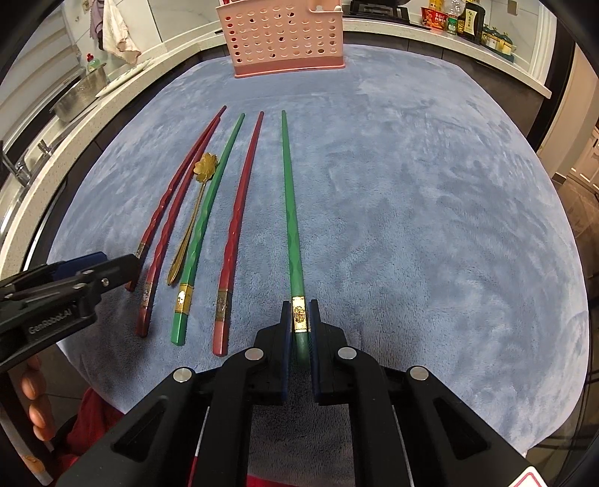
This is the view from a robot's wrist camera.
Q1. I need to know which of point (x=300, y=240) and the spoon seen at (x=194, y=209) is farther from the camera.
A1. spoon seen at (x=194, y=209)

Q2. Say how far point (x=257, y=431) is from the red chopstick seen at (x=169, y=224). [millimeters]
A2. 159

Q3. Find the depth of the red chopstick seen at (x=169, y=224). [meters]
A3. 0.163

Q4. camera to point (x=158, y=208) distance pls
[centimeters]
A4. 17.3

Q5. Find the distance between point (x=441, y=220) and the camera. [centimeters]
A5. 14.1

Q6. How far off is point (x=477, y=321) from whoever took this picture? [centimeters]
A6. 10.7

